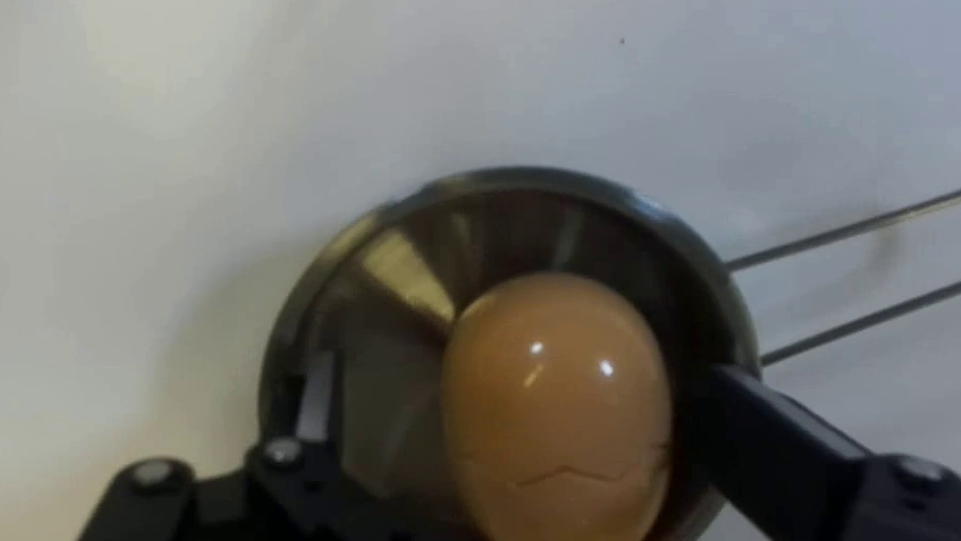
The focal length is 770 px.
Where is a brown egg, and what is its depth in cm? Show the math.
Position in the image: (556, 389)
Opposite edges: (444, 418), (671, 418)
Size in the image = 671 - 444 = 227 px
Real size ≈ 4.5 cm
Distance = focal length · real size / size in the image = 770 · 4.5 / 227 = 15.3 cm
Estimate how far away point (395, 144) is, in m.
0.162
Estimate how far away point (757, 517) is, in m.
0.140
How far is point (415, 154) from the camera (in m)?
0.163
